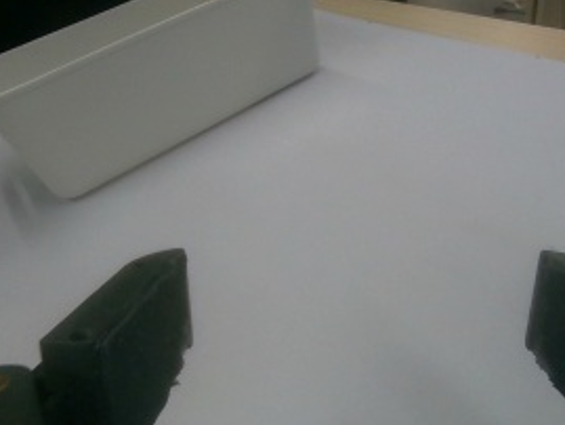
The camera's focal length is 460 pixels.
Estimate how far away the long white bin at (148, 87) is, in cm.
36.3
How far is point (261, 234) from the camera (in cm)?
29.0
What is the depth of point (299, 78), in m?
0.424
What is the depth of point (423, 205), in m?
0.281
